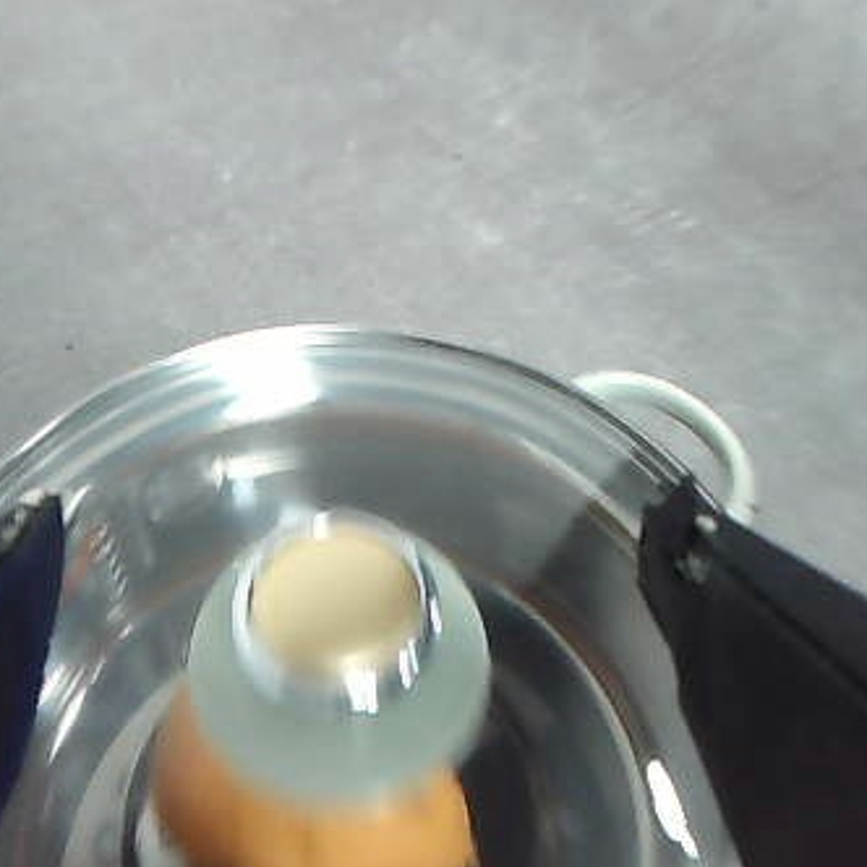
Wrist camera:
1. Which way, up or down in its own camera frame, should the end effector shift to point directly at the orange-brown potato at (314, 850)?
down
2. Where is the knob at (338, 625) left-right relative to the gripper fingers, and how far in cm? Count right as positive.
-0.4
3. How far do I shift left or right to line up with the lid at (520, 497) in cm? Count right as positive.
5.2
4. Would a move to the left bring the gripper in line with the orange-brown potato at (314, 850)? (Y/N)
Y
5. How far in the gripper's pointing direction does the orange-brown potato at (314, 850) lie beyond the fingertips in cm?
12.8
6. Determine if the end effector, advanced 10 centimeters along its pointing direction, would still be short of the lid at (520, 497). (Y/N)
Y
